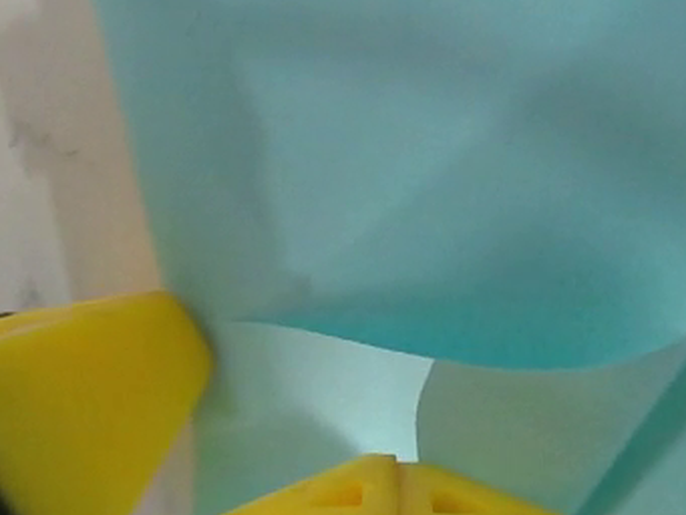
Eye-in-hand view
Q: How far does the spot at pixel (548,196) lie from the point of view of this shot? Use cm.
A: ~8.3 cm
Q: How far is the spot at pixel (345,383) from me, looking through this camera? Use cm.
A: ~11.1 cm
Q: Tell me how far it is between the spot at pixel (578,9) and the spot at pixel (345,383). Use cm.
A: ~6.0 cm
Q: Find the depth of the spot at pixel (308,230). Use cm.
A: ~10.9 cm
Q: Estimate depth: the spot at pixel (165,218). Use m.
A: ~0.131 m
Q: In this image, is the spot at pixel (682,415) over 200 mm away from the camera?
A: No
